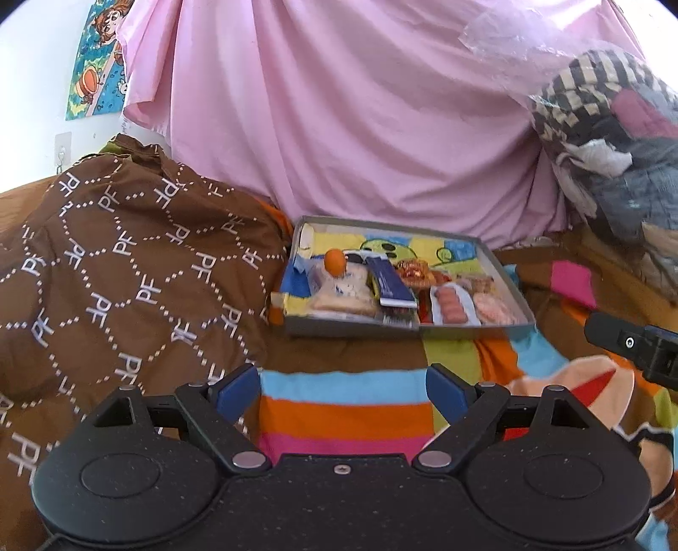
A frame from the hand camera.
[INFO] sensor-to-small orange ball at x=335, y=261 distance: 16.8 inches.
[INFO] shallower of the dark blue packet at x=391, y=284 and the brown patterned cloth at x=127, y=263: The brown patterned cloth.
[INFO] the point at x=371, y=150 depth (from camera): 21.1 inches.
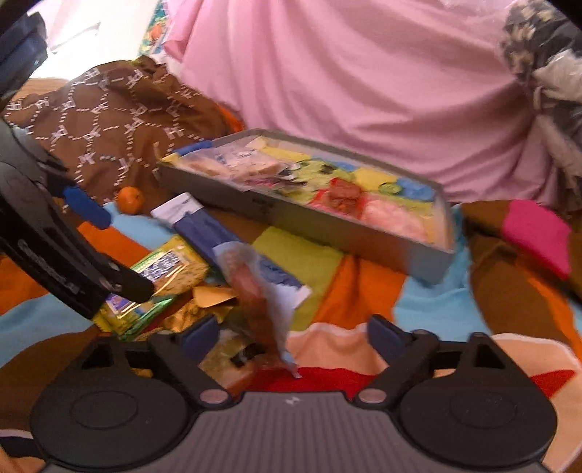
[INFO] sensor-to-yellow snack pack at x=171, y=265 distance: 8.1 inches.
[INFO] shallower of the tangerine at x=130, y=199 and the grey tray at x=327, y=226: The grey tray.
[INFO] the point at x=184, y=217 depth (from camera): 9.6 inches.
